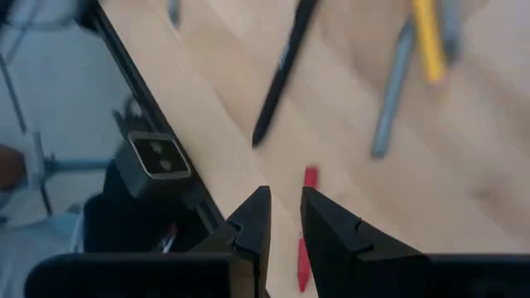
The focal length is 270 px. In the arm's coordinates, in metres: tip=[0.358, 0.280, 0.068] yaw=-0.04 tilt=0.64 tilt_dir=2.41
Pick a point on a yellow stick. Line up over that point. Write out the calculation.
Yellow stick: at (431, 57)
Going straight down, the gripper lands at: (340, 182)
Error right in the image: about 0.053 m
Error up in the image: about 0.075 m
Image right, in the arm's axes = (cos(yaw), sin(yaw)) = (cos(-0.04), sin(-0.04)) = (0.999, -0.040)
Image up, in the arm's axes = (-sin(yaw), cos(yaw)) = (0.040, 0.999)
Move = error right * image right + error up * image up = 0.053 * (0.999, -0.040) + 0.075 * (0.040, 0.999) = (0.056, 0.073) m
Goal = tip + move = (0.358, 0.280) + (0.056, 0.073) = (0.414, 0.353) m
Distance to move = sqrt(0.056^2 + 0.073^2) = 0.092 m
Lined up before moving (within 0.02 m)? 0.092 >= 0.02, so no
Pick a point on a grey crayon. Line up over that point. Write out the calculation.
Grey crayon: at (407, 34)
Going straight down, the gripper lands at: (340, 182)
Error right in the image: about 0.040 m
Error up in the image: about 0.092 m
Image right, in the arm's axes = (cos(yaw), sin(yaw)) = (cos(-0.04), sin(-0.04)) = (0.999, -0.040)
Image up, in the arm's axes = (-sin(yaw), cos(yaw)) = (0.040, 0.999)
Move = error right * image right + error up * image up = 0.040 * (0.999, -0.040) + 0.092 * (0.040, 0.999) = (0.044, 0.090) m
Goal = tip + move = (0.358, 0.280) + (0.044, 0.090) = (0.402, 0.370) m
Distance to move = sqrt(0.044^2 + 0.090^2) = 0.100 m
Lined up before moving (within 0.02 m)? 0.100 >= 0.02, so no
